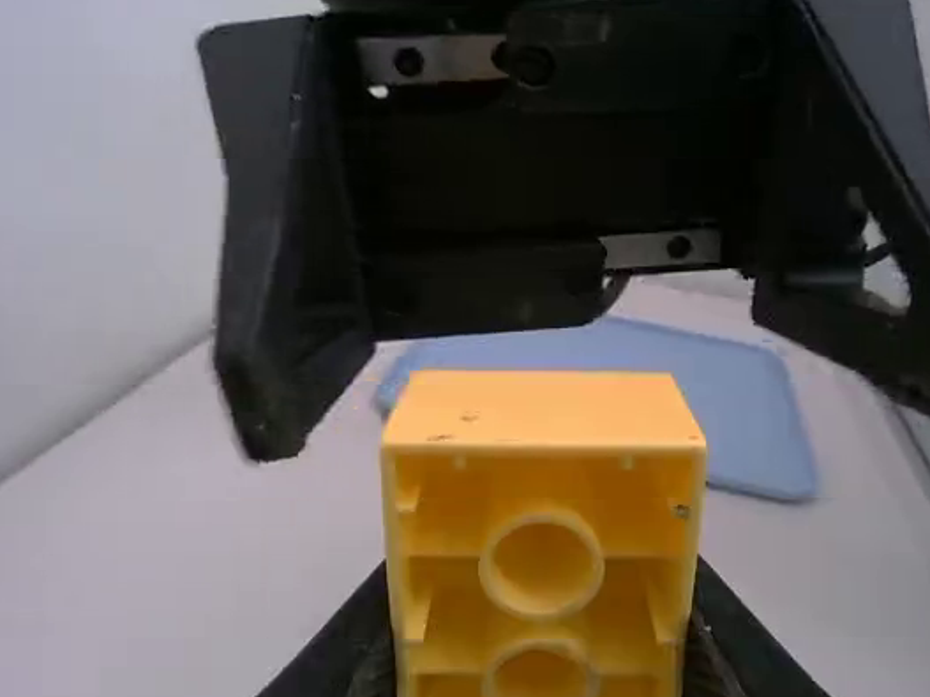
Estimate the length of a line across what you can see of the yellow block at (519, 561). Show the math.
Physical span ≈ 3.3 cm
Edge pixels: (387, 561), (697, 561)
Span in pixels = 697 − 387 = 310 px
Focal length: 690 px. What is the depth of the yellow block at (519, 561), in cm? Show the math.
Distance = focal length × physical span / span in pixels = 690 × 3.3 / 310 = 7.3 cm
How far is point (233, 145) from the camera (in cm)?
9.4
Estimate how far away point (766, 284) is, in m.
0.14
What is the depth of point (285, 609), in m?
0.40
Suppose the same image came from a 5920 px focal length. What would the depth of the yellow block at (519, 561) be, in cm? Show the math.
Distance = focal length × physical span / span in pixels = 5920 × 3.3 / 310 = 63.0 cm
